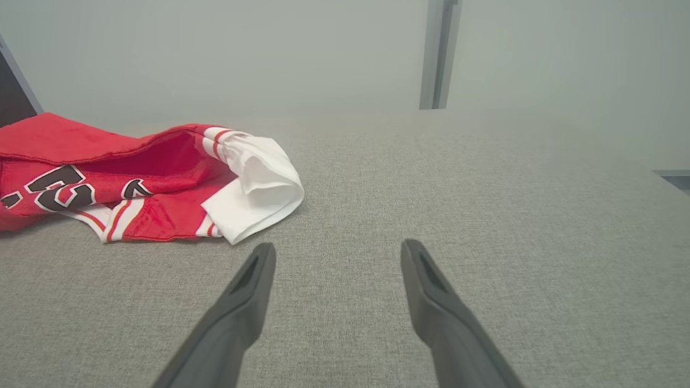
deeper of the surface at (x=376, y=37) and the surface at (x=560, y=230) = the surface at (x=376, y=37)
sensor-to-surface at (x=554, y=4) distance = 67 centimetres
farther object (the surface at (x=309, y=281) | the surface at (x=673, y=195)) = the surface at (x=673, y=195)
viewer distance to the surface at (x=480, y=195) = 27 centimetres
viewer distance to the surface at (x=71, y=18) = 68 centimetres
